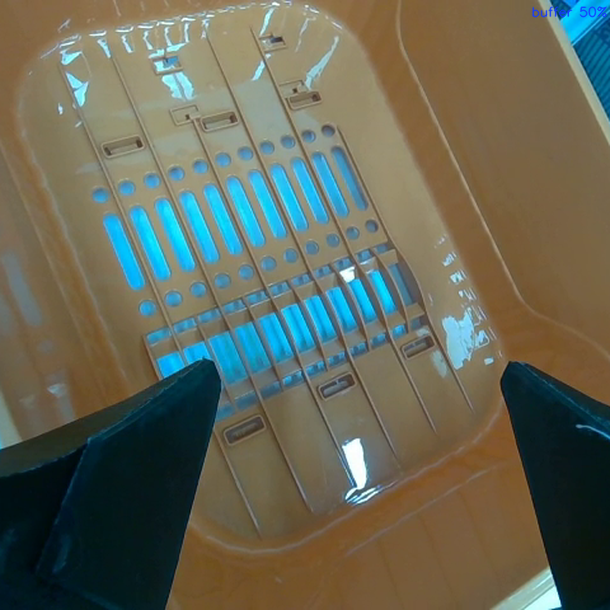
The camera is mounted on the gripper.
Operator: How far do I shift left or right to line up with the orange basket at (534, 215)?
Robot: 0.100 m right.
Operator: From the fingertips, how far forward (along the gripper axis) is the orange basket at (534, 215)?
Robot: Roughly 0.153 m ahead of the tips.
